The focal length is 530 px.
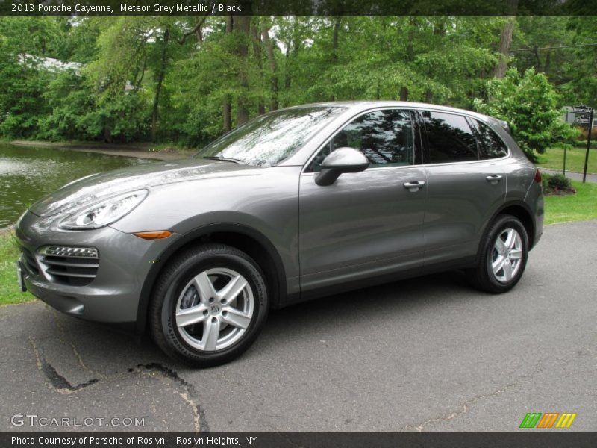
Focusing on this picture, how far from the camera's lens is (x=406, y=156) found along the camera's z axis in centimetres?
434

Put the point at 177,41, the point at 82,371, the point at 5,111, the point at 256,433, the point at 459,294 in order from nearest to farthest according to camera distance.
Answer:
the point at 256,433 → the point at 82,371 → the point at 459,294 → the point at 177,41 → the point at 5,111

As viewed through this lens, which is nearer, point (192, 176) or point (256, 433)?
point (256, 433)

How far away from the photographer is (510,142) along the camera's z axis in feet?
17.2

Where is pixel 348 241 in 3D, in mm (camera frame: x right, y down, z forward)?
(365, 129, 3893)

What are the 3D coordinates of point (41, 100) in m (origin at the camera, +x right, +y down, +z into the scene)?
(-22.74, -10.92, 46.88)

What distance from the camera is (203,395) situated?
3.06m

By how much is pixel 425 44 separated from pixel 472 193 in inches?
458

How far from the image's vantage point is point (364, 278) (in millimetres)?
4055

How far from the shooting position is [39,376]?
3203 millimetres

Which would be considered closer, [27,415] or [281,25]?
[27,415]

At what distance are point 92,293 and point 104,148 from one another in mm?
38900

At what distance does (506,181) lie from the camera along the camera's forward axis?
4902 millimetres

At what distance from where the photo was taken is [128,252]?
10.0 ft

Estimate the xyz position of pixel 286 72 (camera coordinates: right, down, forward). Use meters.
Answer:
(-0.45, -5.54, 19.42)

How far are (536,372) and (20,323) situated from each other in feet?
12.2

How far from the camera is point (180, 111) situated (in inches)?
1607

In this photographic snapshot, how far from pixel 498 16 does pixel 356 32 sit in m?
4.27

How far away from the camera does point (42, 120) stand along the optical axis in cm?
4291

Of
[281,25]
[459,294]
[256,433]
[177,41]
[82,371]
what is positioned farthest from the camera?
[177,41]

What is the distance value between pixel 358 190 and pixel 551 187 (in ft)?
45.1

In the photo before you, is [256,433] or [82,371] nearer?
[256,433]

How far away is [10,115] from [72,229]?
49762mm
